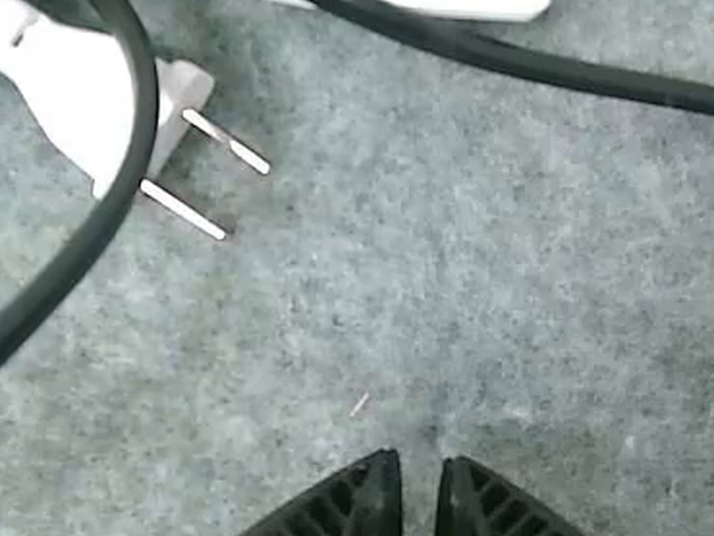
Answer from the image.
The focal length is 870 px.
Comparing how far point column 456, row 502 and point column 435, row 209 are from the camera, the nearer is point column 456, row 502.
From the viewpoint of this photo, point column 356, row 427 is 139 mm away.
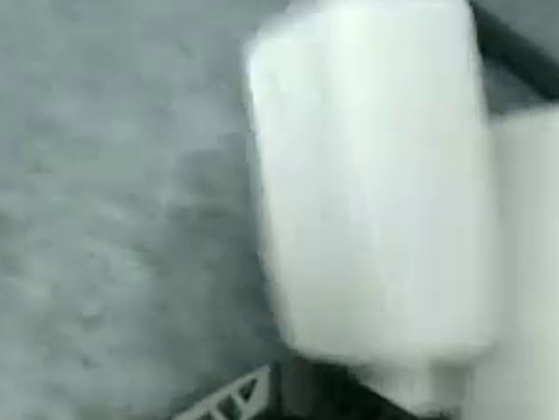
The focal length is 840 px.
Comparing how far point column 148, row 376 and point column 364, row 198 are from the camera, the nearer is point column 364, row 198.
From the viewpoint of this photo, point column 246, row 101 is 135 mm away.
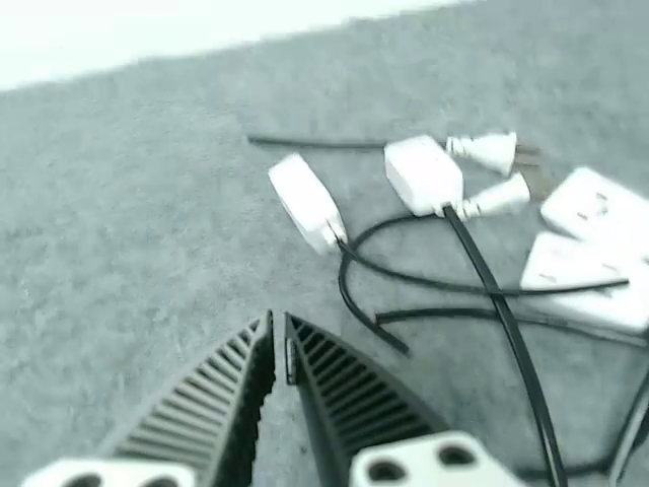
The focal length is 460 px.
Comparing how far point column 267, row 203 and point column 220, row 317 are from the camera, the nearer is point column 220, row 317.
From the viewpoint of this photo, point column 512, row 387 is 200 mm away.
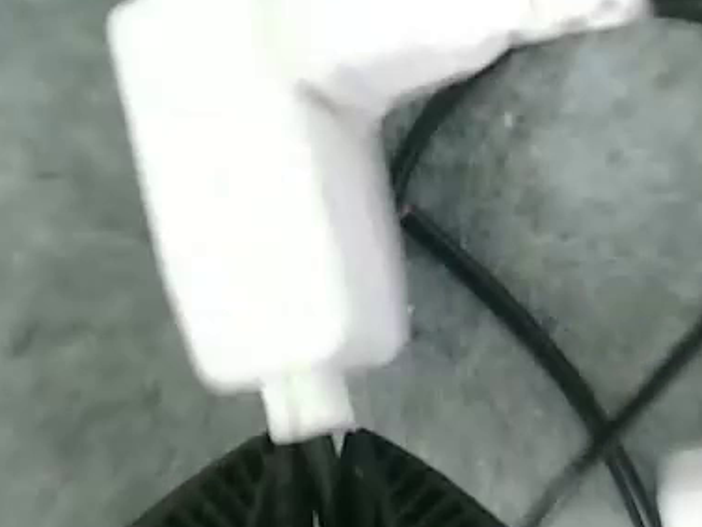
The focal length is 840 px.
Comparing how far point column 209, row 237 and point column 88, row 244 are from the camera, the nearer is point column 209, row 237.
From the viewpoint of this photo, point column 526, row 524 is 158 mm away.
